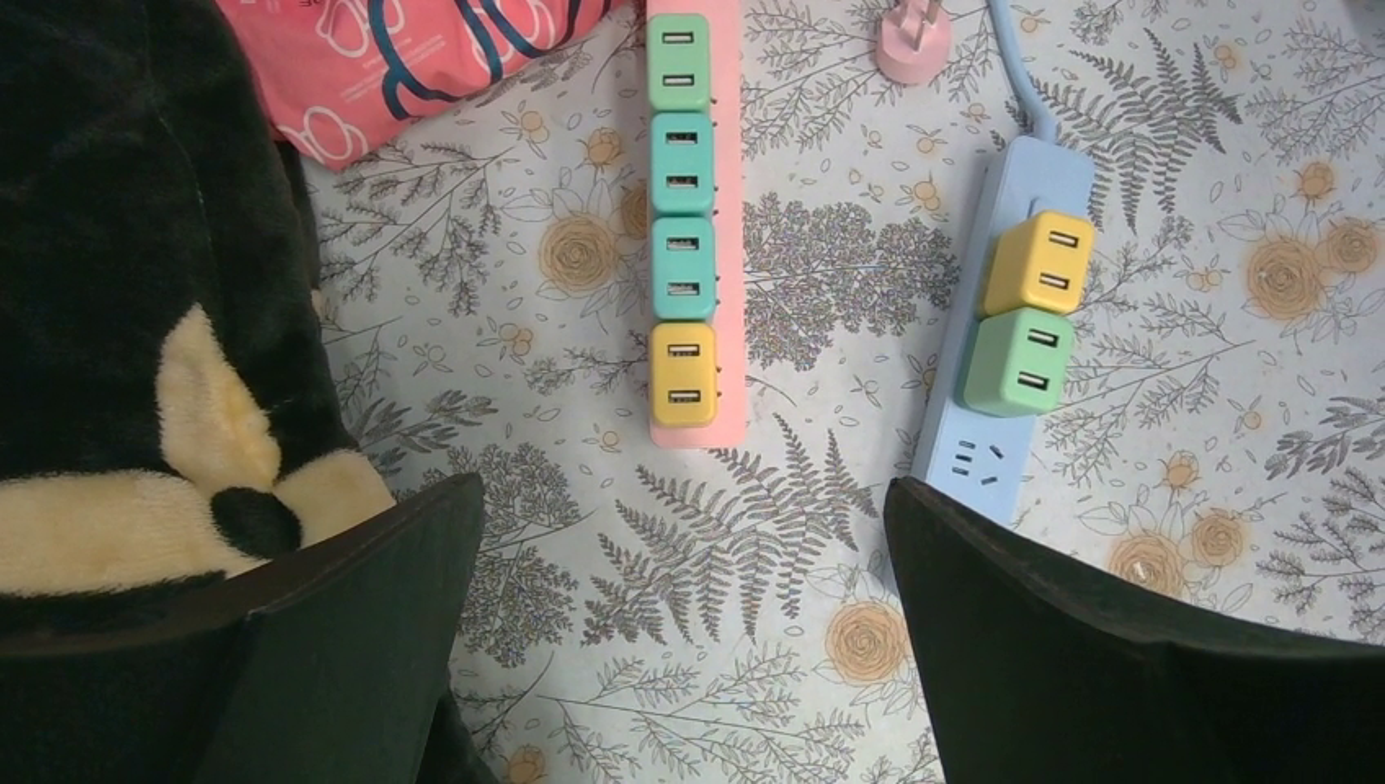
Input: Is the blue power strip down or up from the yellow plug at (1041,262) as it appears in the image?
Output: Down
Input: Is the width of the yellow plug at (1041,262) greater than 0.02 meters? Write 1 for yes and 0 for no.
Output: 1
Input: Looking at the gripper camera image, is the teal plug at (1021,350) narrower than 0.055 meters? Write 1 for yes and 0 for no.
Output: 1
